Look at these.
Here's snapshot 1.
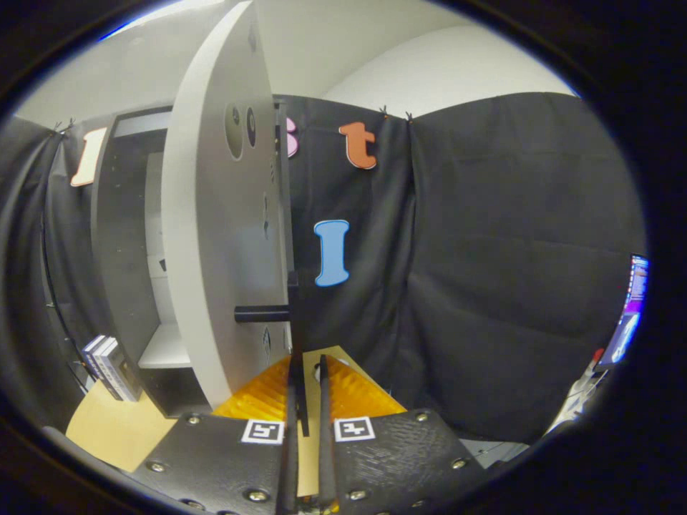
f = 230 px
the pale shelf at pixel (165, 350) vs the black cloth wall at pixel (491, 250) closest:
The pale shelf
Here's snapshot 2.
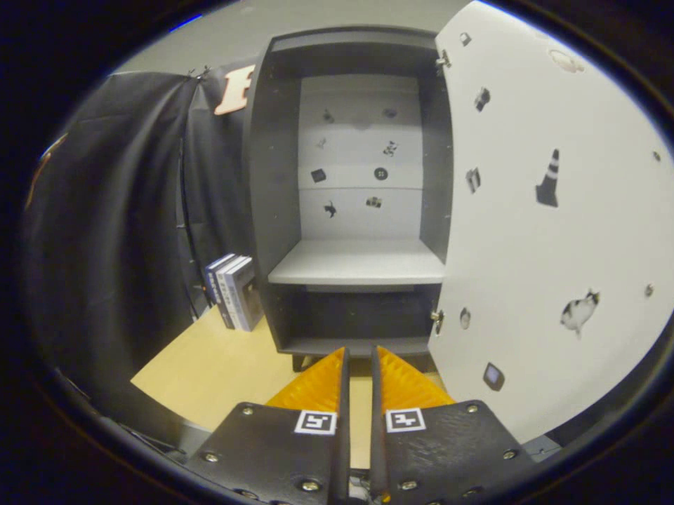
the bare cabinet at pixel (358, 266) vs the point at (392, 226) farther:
The point at (392, 226)
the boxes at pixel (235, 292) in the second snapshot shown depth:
0.659 m
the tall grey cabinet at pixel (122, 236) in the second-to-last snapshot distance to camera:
0.357 m
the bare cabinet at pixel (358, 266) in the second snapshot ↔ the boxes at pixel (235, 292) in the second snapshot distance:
0.420 m
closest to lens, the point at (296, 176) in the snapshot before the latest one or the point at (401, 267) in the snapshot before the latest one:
The point at (296, 176) in the snapshot before the latest one
